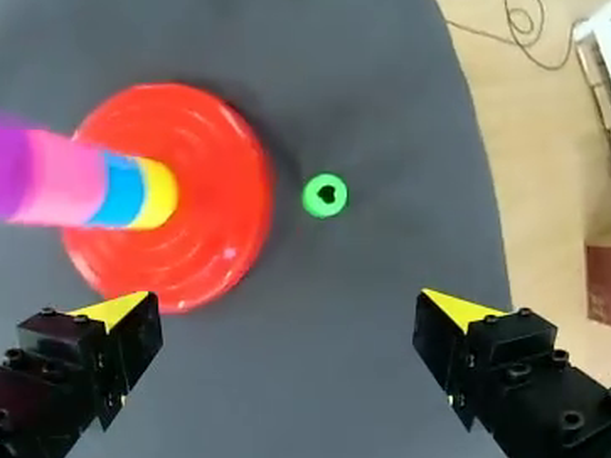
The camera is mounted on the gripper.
(1) Which one is farther, camera-wise: pixel (246,367) or the green cylinder seen at (324,196)?
Solution: pixel (246,367)
(2) I want the one farther from the camera, pixel (228,115) or pixel (554,86).
Solution: pixel (554,86)
(3) How far apart are pixel (228,115) and the green cylinder seen at (324,196) in real space, point to point? Use millimeters.
Solution: 88mm
(4) Does pixel (133,411) fall at a range of less than 110mm from the camera? Return a boolean.
Solution: false
(5) Is pixel (81,2) further away from the camera than pixel (125,347)? Return a boolean.
Solution: true
(6) What is the depth value of pixel (179,39)? Use millimeters.
Solution: 251mm
